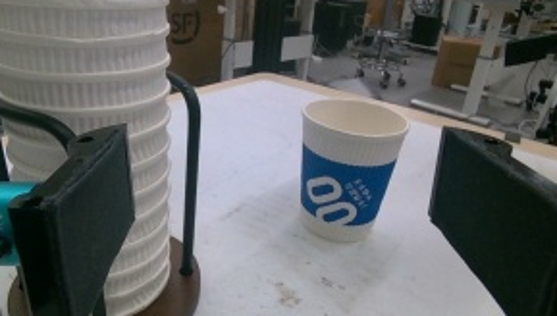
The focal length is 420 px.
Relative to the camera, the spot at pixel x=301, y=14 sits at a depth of 304.5 centimetres.
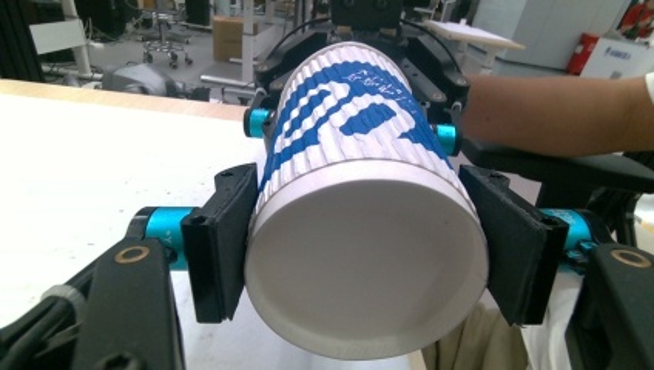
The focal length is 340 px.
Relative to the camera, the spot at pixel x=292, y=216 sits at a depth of 7.4 centimetres.
